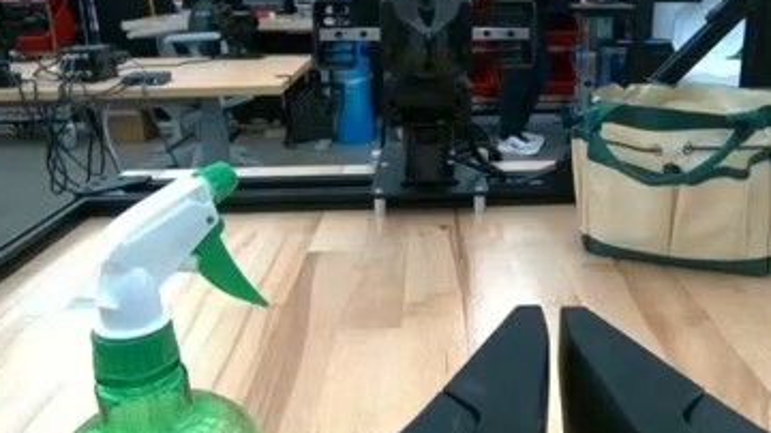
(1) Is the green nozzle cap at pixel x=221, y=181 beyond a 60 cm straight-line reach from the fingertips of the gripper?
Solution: Nope
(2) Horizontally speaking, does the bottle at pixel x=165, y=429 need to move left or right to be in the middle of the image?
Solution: Right
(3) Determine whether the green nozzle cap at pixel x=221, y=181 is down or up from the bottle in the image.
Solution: Up
